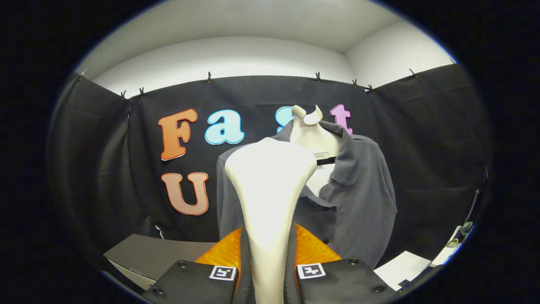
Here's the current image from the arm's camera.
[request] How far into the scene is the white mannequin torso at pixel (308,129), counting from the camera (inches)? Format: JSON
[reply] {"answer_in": 13.0}
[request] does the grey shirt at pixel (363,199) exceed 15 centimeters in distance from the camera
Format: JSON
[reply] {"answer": true}
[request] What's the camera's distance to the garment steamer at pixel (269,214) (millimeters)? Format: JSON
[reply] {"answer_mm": 118}
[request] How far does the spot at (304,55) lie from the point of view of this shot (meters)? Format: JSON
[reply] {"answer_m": 1.448}
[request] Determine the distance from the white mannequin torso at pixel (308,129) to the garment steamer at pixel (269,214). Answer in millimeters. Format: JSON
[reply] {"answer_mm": 256}
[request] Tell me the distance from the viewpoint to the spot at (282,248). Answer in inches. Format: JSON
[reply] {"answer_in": 3.9}
